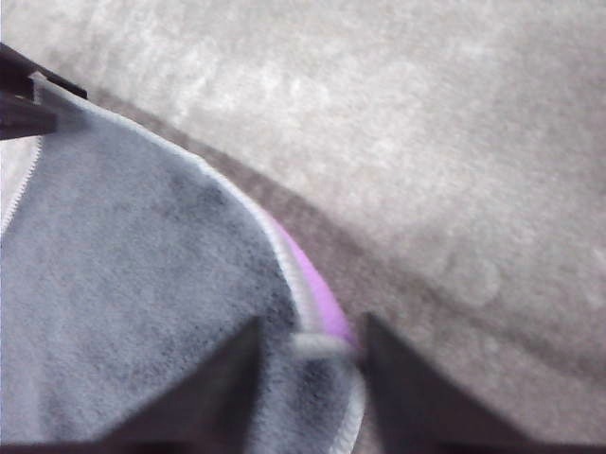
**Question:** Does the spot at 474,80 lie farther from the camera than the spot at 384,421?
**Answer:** Yes.

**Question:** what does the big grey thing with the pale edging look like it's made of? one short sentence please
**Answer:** it looks like it's made of a soft, fuzzy fabric.

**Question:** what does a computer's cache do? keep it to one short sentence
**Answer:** it keeps frequently used data close at hand so it can be reached faster.

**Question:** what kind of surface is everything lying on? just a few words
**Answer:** a mottled, greyish-beige surface

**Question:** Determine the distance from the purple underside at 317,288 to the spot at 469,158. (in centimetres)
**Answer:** 6.6 cm.

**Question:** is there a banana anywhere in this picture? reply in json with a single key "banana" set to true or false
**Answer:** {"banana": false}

